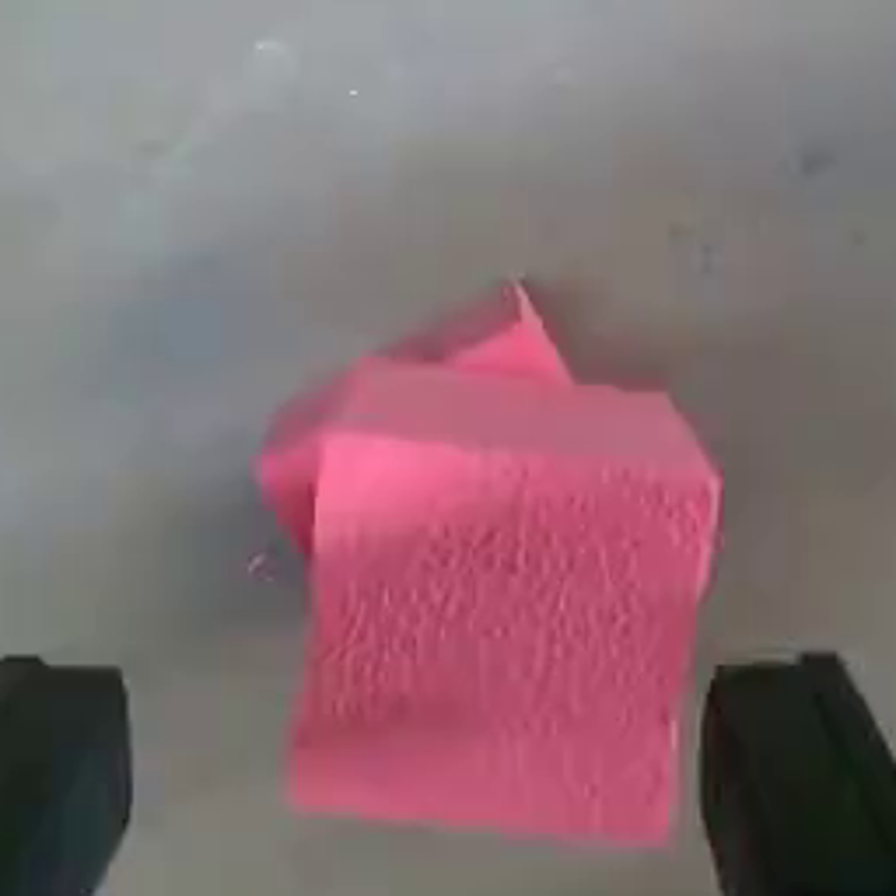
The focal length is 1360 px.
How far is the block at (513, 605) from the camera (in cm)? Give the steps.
True size ~ 5.6 cm
Endpoints: (314, 582), (689, 626)
Size in pixels = sqrt((689 - 314)**2 + (626 - 582)**2) = 378 px
Depth = focal length * true size / size in pixels = 1360 * 5.6 / 378 = 20.1 cm
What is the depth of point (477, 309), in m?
0.316
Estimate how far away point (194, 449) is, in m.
0.321
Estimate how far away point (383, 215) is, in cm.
31.7
